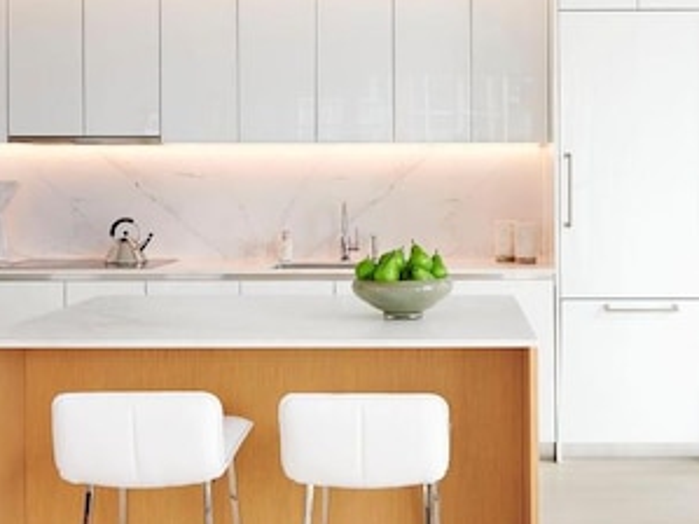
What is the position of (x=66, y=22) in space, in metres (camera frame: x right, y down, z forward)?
(-1.37, -1.17, 5.67)

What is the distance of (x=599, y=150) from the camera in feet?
17.5

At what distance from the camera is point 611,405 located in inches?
212

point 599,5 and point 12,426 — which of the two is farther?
point 599,5

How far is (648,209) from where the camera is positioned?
5323 mm

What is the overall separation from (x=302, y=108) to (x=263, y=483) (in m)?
2.56

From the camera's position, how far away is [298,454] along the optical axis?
2916 mm

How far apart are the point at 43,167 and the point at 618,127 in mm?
2927

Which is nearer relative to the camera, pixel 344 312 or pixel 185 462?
pixel 185 462

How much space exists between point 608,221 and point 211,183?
2.05 m

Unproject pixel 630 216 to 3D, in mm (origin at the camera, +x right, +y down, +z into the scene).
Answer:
(1316, -213, 5330)

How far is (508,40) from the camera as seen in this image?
18.2ft

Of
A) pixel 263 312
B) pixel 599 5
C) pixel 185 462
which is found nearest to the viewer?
pixel 185 462

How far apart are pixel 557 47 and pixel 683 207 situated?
3.13ft

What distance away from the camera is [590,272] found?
5.34m

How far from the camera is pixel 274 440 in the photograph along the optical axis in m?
3.44

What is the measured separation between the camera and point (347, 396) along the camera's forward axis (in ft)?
9.42

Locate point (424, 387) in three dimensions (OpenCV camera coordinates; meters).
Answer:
(0.22, 0.37, 3.39)

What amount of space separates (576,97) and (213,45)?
1.77 meters

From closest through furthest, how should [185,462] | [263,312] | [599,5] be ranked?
[185,462], [263,312], [599,5]

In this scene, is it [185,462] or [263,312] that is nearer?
[185,462]

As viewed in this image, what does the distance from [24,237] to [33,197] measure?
0.70 feet

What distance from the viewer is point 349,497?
3.45 meters
